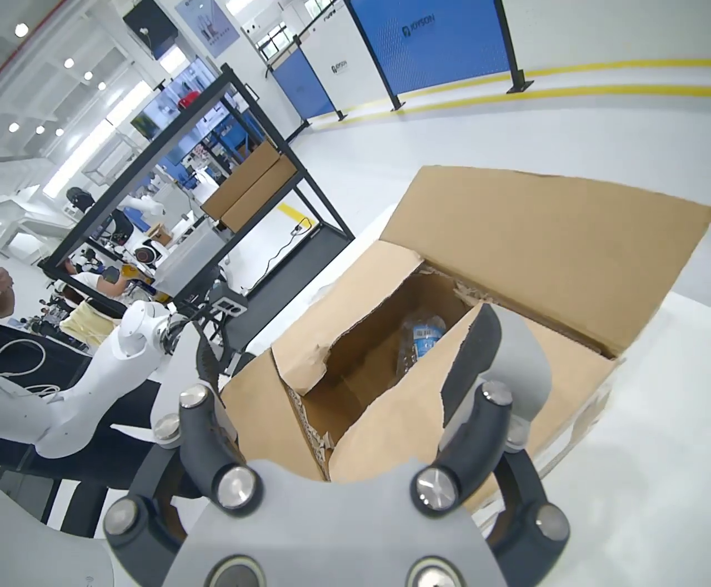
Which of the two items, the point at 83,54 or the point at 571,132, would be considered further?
the point at 83,54

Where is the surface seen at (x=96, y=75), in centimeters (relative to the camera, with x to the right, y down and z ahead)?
(-364.5, -319.5, 346.5)

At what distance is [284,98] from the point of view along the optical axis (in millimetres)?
3891

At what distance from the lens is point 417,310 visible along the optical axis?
0.452 m

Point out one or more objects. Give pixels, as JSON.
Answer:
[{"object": "clear plastic bottle", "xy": [421, 333]}]

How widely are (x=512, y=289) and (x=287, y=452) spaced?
0.887 feet

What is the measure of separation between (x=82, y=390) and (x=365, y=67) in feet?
11.584

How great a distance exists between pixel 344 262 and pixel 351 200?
5.138ft

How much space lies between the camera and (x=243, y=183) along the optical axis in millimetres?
836

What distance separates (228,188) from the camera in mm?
823

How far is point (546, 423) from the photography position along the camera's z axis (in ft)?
0.602

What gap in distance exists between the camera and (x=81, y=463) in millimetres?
621

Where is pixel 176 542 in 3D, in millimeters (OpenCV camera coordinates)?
(-41, 59, 62)

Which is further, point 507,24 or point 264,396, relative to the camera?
point 507,24

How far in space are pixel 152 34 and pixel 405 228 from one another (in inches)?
177.81

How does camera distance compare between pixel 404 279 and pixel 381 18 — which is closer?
pixel 404 279

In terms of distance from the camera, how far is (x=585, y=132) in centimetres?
128.3

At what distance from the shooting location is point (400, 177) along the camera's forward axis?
193.0 centimetres
